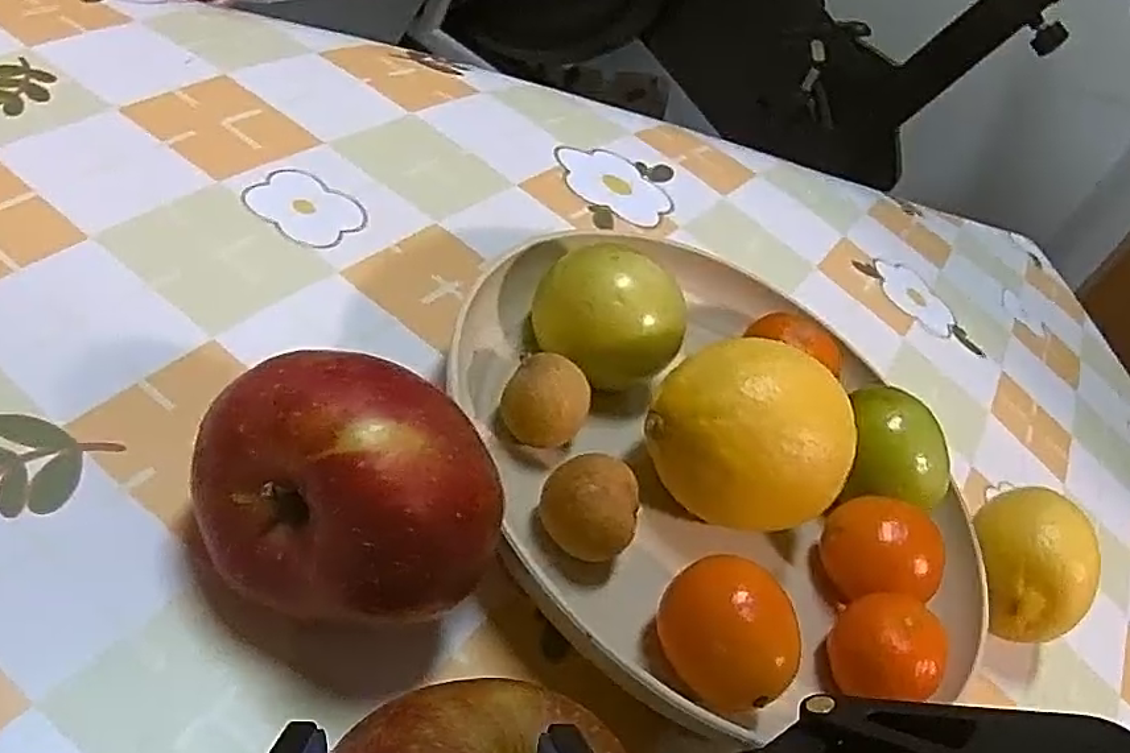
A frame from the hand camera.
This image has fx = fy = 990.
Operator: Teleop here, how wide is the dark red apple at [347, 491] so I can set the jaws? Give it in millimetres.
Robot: 68 mm
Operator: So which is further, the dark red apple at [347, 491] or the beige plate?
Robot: the beige plate
